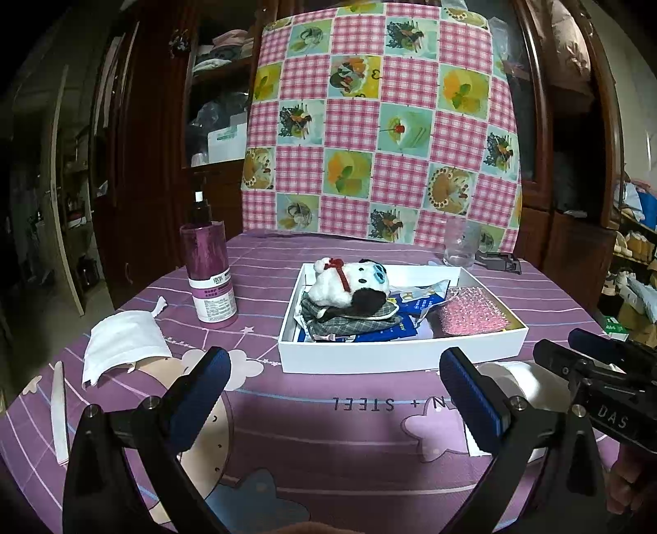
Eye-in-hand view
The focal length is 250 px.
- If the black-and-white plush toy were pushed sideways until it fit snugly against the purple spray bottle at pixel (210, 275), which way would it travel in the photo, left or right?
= left
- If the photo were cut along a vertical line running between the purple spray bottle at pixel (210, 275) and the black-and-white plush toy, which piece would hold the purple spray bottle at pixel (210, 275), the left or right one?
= left
